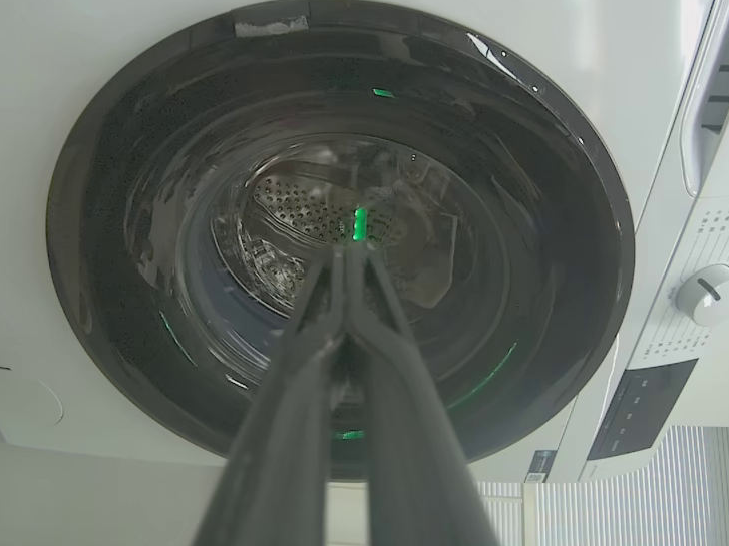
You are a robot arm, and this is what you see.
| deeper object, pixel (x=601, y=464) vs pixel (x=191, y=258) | pixel (x=601, y=464) |
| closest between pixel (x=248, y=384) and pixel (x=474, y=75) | pixel (x=474, y=75) |
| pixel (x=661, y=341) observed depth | 50.9 cm |
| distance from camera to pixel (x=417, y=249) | 47.5 cm |
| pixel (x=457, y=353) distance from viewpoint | 50.6 cm |
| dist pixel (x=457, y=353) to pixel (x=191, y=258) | 27.8 cm |
